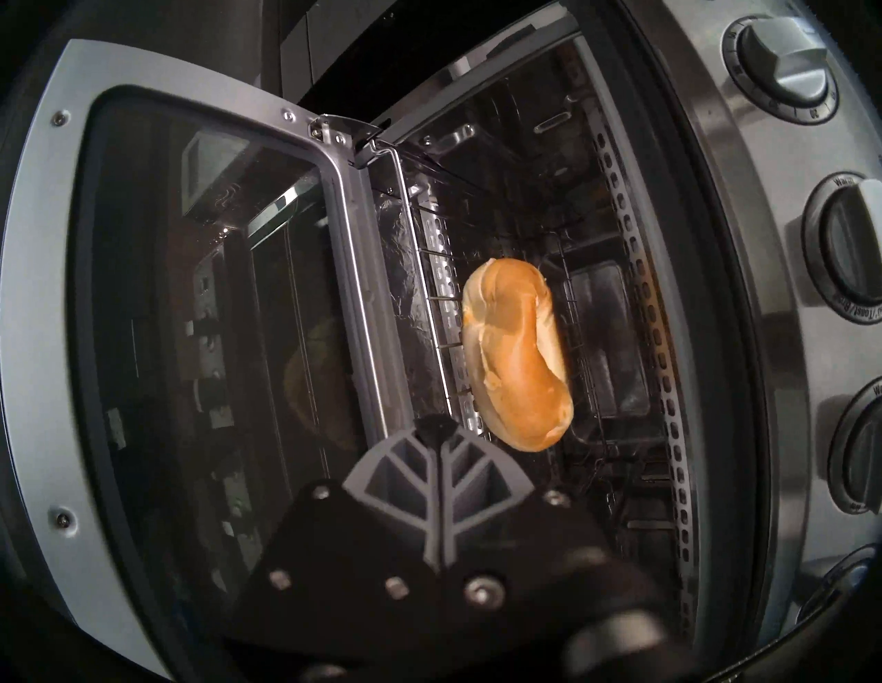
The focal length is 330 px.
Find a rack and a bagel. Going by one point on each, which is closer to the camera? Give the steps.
Rack: pixel (442, 304), depth: about 27.8 cm
Bagel: pixel (518, 352), depth: about 15.4 cm
Compare the depths: 15.4 < 27.8
Closer: bagel
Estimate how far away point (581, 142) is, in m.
0.231
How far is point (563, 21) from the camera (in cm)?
13.8
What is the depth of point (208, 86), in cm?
14.0
